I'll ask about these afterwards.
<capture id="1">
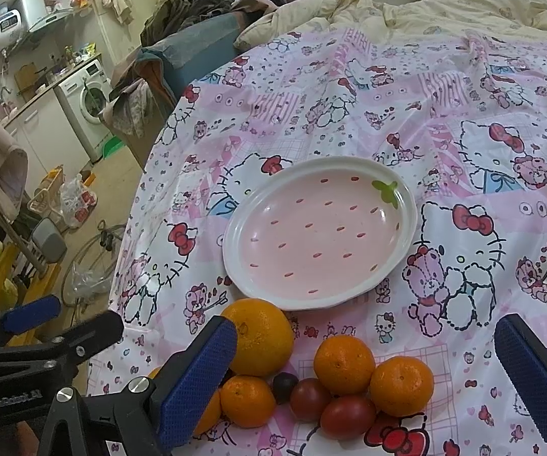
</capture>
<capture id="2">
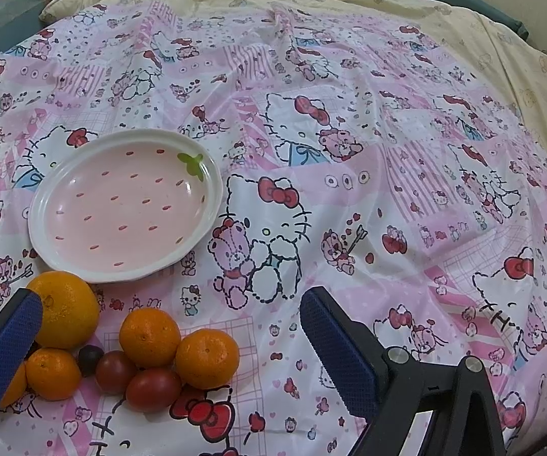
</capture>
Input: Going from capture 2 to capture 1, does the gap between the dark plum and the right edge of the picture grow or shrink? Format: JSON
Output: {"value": "shrink"}
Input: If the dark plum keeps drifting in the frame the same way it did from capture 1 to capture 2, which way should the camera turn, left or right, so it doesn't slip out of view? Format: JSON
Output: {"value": "left"}
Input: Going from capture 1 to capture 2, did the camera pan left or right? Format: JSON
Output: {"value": "right"}
